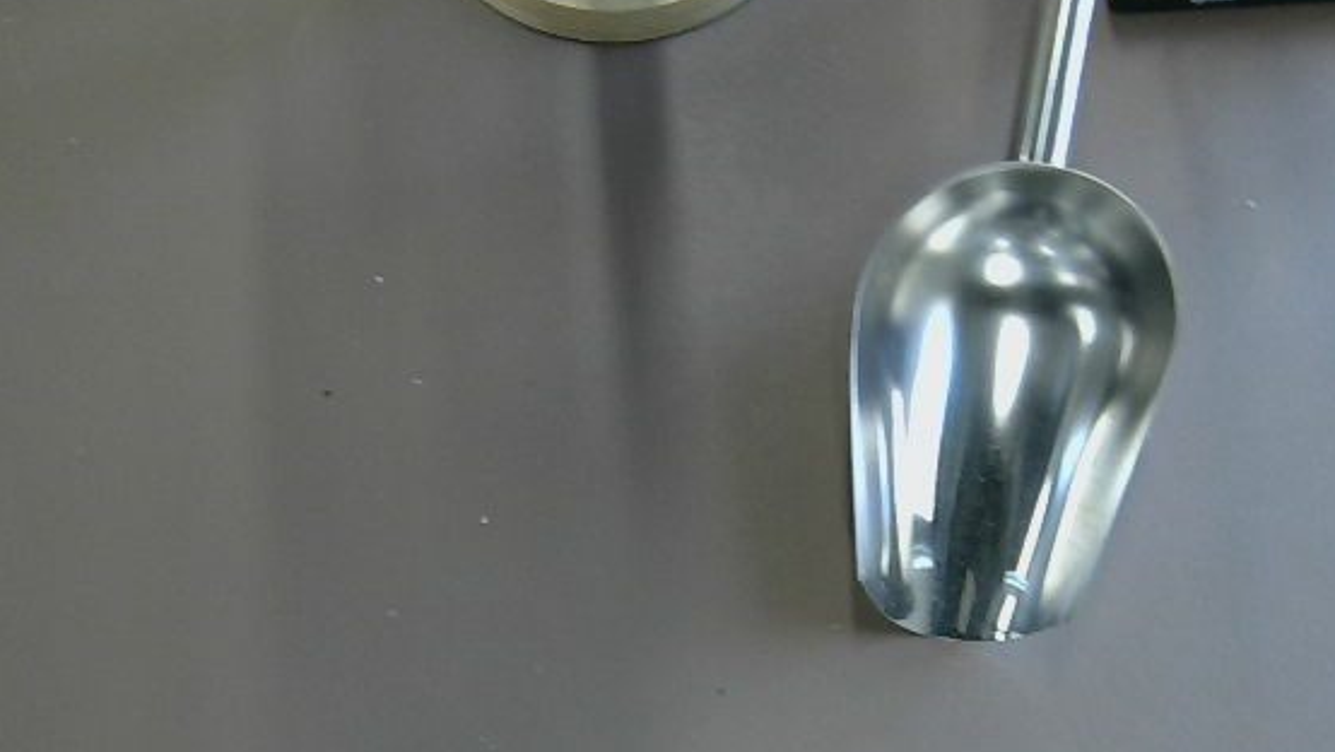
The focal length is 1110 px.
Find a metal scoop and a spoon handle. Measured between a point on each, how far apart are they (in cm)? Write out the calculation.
Metal scoop: pixel (1015, 297), depth ≈ 35.2 cm
Spoon handle: pixel (1054, 87), depth ≈ 33.8 cm
Offset in the image plane ≈ 6.2 cm
Depth offset = 35.2 - 33.8 = 1.4 cm
Straight-line distance = √(offset in the image plane² + depth offset²) = √(6.2² + 1.4²) = 6.4 cm
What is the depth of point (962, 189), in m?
0.340
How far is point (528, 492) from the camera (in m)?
0.374
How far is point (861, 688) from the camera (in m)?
0.362
